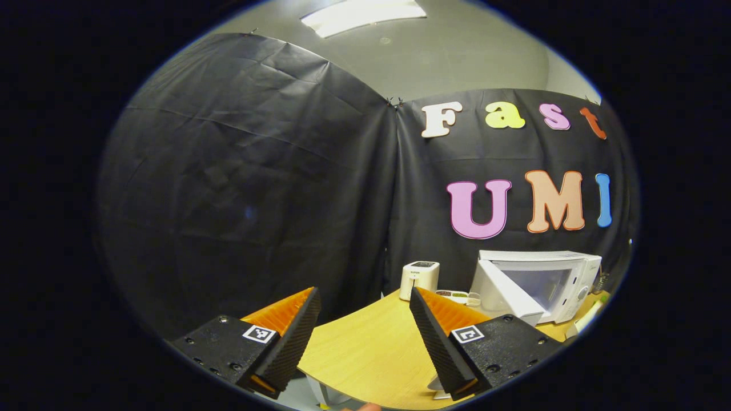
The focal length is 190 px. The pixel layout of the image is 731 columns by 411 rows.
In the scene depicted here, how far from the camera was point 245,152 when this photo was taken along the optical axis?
42.8 centimetres

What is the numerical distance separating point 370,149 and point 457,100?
710 mm

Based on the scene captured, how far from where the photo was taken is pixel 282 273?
49.1 cm

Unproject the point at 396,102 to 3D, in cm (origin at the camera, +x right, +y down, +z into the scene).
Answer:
(24.3, -91.8, 115.1)

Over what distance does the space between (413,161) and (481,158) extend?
37.2 cm

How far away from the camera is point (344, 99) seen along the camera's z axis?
28.74 inches

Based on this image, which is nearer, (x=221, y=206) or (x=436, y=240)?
(x=221, y=206)

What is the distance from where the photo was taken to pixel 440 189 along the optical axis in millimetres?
833

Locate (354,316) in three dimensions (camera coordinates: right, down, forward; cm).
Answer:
(-3.1, 36.7, 46.2)

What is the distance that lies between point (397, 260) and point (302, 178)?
23.90 inches

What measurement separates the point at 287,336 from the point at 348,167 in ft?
2.342

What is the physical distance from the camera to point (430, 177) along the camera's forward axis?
874 mm

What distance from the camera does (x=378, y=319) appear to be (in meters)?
0.445

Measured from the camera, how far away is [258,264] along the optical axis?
1.441ft

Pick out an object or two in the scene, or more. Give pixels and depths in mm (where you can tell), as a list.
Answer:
- microwave (542, 285)
- toaster (418, 278): 567 mm

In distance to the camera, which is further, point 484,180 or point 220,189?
point 484,180

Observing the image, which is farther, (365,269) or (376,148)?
(376,148)

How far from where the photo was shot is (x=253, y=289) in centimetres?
41.4
